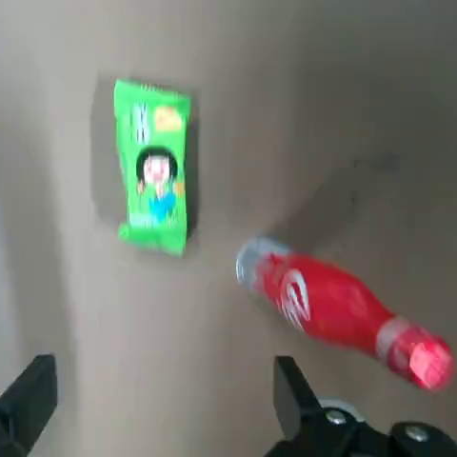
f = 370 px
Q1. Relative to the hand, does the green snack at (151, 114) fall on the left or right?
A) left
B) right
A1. A

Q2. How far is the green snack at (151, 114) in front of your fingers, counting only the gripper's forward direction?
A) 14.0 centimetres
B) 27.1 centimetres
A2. A

